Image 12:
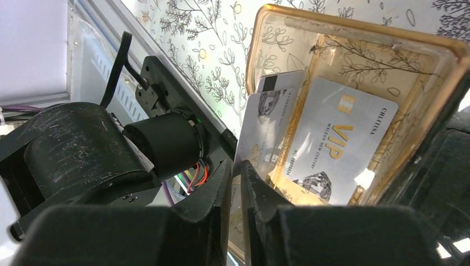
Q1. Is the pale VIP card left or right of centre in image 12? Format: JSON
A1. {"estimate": "right"}

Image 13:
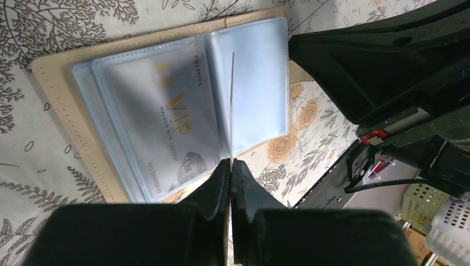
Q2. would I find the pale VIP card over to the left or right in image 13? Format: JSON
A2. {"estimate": "left"}

